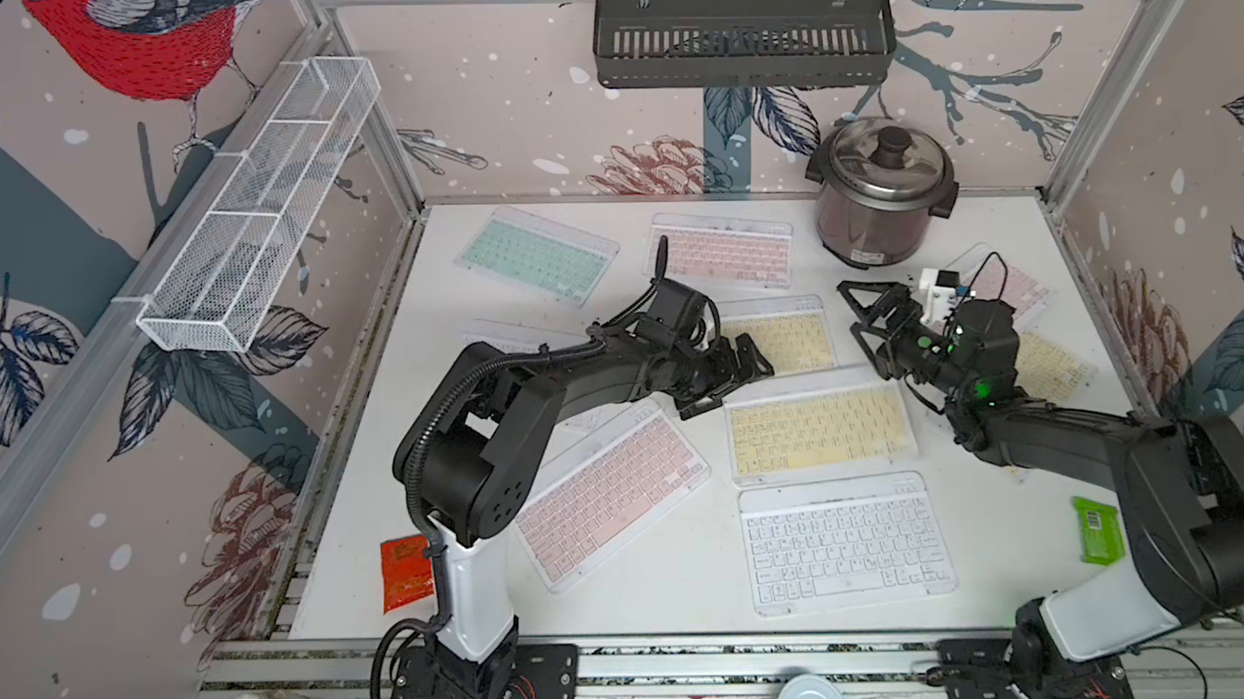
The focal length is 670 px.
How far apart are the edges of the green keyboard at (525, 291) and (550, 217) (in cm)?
15.2
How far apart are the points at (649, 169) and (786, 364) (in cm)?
45.6
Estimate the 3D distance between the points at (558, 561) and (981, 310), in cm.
58.5
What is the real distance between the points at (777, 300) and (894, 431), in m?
0.28
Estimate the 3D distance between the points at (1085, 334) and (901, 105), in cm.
46.7
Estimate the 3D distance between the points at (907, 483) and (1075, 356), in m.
0.35
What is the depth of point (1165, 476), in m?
0.48
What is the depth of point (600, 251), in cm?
115.5
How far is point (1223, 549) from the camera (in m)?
0.45
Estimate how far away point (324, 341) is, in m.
1.00
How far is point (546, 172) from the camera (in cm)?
123.9
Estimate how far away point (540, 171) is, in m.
1.24
